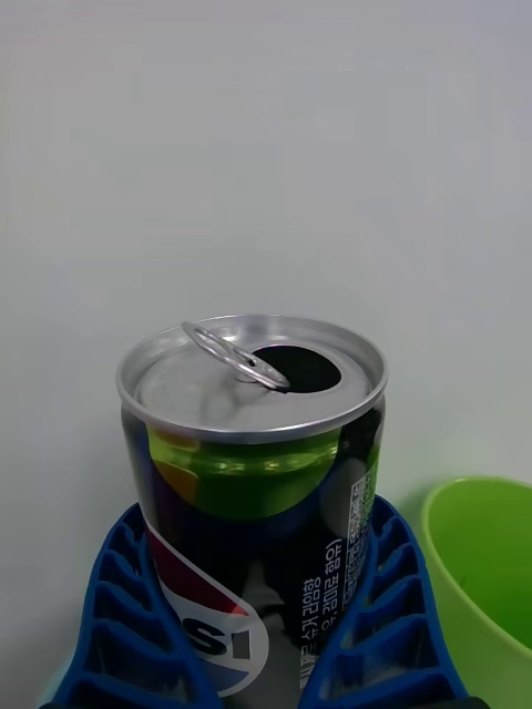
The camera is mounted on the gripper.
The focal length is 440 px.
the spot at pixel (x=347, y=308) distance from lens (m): 0.219
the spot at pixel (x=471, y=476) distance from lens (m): 0.347
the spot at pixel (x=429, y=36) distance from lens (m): 0.176
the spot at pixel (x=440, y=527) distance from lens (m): 0.334
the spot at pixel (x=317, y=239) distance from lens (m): 0.193
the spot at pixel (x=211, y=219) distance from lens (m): 0.166
